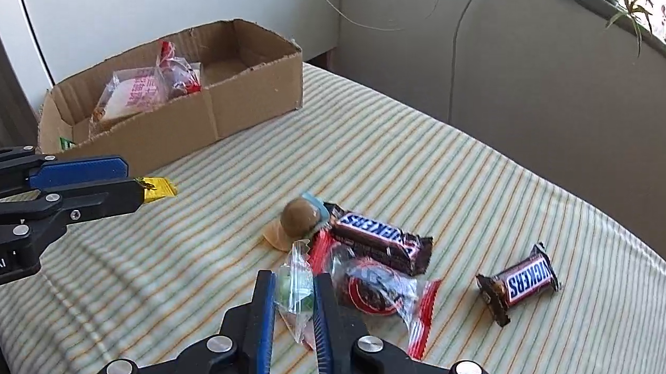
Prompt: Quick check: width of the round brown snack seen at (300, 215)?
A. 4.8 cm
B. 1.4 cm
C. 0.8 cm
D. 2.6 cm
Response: D

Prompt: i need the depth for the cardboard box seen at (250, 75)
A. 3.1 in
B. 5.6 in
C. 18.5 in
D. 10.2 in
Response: D

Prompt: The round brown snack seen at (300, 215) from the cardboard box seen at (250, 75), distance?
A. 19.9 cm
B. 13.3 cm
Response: B

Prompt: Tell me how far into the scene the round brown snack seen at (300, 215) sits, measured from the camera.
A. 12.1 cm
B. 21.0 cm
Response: B

